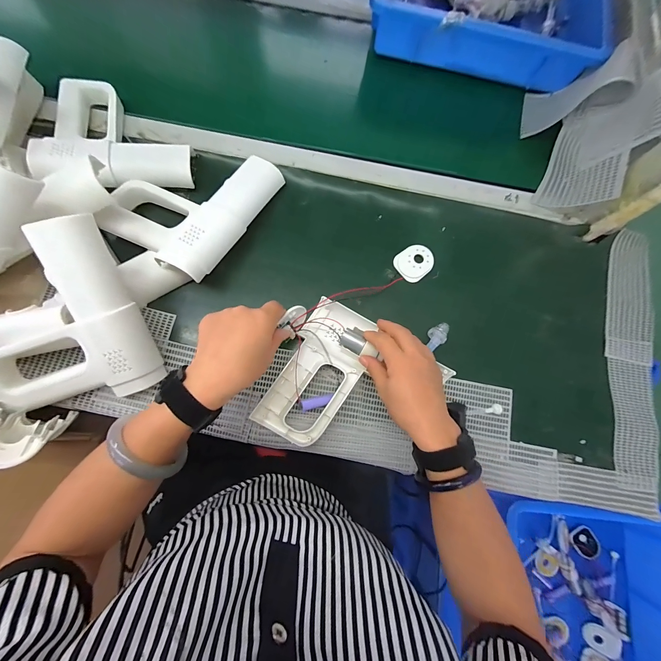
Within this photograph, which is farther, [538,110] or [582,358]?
[538,110]

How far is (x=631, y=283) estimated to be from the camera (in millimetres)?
452

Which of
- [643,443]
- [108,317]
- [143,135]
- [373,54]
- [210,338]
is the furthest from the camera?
[373,54]

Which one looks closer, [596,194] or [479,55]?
[596,194]

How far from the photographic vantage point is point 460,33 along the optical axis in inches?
17.98

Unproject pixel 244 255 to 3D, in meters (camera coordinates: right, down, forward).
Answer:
(-0.132, -0.116, 0.460)

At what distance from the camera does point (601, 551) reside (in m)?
0.616

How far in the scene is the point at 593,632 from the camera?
586mm

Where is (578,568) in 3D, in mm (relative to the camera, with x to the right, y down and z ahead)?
(511, 491, 614)

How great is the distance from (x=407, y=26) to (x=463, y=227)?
0.325 meters

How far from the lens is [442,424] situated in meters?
0.313

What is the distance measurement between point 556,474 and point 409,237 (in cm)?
38.7

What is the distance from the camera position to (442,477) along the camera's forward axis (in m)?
0.308

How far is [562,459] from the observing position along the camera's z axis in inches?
15.70

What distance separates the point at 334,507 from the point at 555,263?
49.9cm

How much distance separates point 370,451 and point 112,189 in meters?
0.503

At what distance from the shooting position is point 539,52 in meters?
0.468

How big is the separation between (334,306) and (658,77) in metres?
0.525

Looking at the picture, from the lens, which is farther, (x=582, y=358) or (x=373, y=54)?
(x=373, y=54)

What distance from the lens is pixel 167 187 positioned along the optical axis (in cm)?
42.8

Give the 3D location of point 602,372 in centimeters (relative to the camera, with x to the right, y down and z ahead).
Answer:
(39.1, 6.1, 42.8)

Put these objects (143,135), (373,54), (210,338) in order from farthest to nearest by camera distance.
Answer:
(373,54) > (143,135) > (210,338)

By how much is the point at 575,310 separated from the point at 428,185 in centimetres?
29.1
